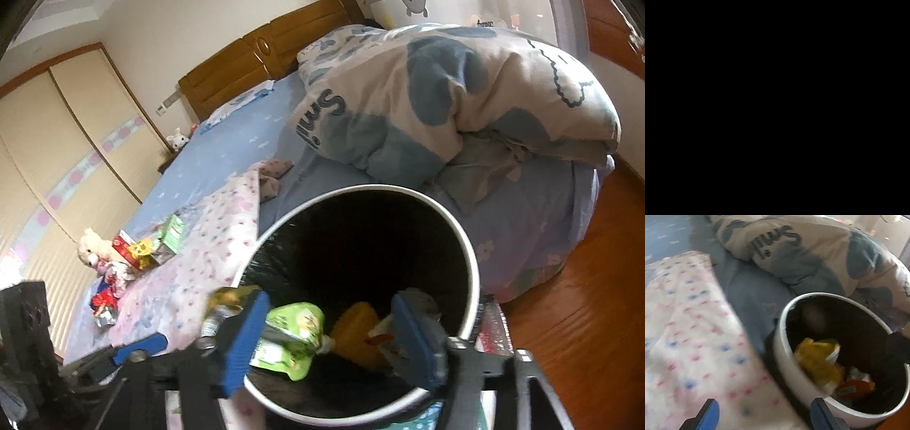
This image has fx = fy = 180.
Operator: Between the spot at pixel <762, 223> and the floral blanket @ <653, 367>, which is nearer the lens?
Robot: The floral blanket @ <653, 367>.
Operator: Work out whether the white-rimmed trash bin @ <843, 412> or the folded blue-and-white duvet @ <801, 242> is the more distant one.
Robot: The folded blue-and-white duvet.
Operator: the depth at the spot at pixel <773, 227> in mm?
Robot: Approx. 393 millimetres.
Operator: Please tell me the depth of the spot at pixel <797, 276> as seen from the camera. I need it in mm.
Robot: Approx. 418 millimetres.
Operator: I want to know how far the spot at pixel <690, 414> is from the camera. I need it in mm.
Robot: Approx. 128 millimetres.
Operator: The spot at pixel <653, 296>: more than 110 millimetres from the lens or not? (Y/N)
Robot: Y.
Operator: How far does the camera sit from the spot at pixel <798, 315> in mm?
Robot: Approx. 263 millimetres.
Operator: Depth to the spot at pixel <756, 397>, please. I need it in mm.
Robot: Approx. 156 millimetres.
